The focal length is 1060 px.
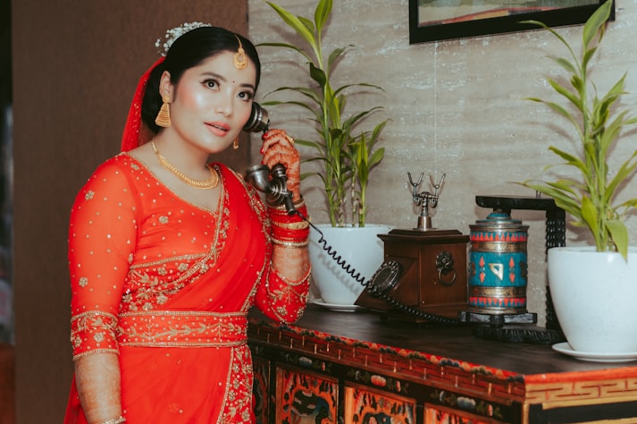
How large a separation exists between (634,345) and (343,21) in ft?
5.20

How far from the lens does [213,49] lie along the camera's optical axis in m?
2.32

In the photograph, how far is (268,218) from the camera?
2526 millimetres

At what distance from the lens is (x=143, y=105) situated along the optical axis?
2449 millimetres

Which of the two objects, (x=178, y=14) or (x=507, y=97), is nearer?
(x=507, y=97)

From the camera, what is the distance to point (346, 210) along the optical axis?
3352 mm

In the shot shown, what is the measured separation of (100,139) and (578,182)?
268 cm

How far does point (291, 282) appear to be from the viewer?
248 centimetres

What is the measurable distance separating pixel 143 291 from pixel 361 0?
1.34 m

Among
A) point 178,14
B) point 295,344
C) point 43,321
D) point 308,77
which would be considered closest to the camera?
point 295,344

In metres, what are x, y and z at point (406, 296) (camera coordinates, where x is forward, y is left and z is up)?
(2.52, -0.21, -0.20)

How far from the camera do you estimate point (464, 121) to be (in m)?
2.84

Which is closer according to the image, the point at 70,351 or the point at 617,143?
the point at 617,143

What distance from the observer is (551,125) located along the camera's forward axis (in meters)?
2.57

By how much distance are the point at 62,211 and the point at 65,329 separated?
55 centimetres

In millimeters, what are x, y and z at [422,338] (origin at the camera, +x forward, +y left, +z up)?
(2336, -227, -278)

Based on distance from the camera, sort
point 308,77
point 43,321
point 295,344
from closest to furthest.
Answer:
point 295,344, point 308,77, point 43,321

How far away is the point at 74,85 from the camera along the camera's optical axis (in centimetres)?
485

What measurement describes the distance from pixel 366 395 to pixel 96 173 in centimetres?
76

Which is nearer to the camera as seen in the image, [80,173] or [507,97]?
[507,97]

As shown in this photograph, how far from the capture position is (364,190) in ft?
10.0

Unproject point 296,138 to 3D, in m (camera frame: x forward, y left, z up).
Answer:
(3.53, 0.07, 0.25)

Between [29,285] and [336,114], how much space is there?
106 inches
